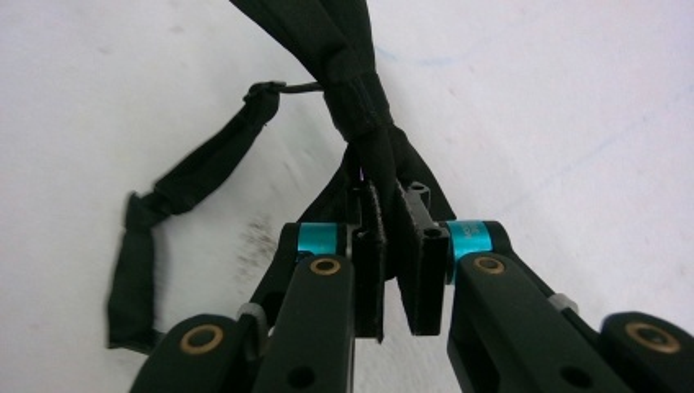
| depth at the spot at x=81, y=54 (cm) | 15.9 |
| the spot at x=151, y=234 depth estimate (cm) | 14.2 |
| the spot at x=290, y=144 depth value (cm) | 15.5 |
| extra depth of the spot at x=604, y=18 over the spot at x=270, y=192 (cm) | 3.2 |
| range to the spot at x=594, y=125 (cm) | 16.6 |
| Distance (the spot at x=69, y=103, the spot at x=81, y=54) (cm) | 2.4 |
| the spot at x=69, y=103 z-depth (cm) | 15.3 |
